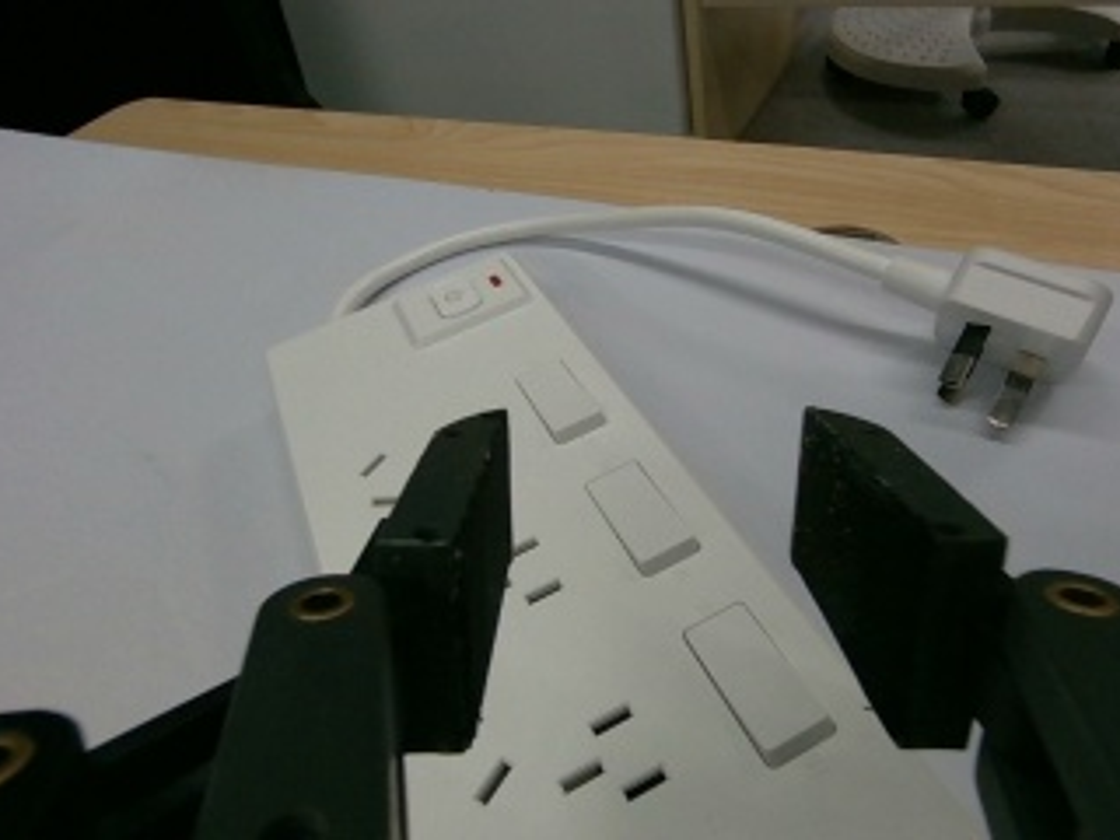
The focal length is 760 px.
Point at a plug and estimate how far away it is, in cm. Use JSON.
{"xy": [1020, 313], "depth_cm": 18.4}
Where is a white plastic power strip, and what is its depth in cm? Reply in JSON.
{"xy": [680, 726], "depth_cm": 13.5}
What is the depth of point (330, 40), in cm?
162.4
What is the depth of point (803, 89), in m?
1.73
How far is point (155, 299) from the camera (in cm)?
31.8
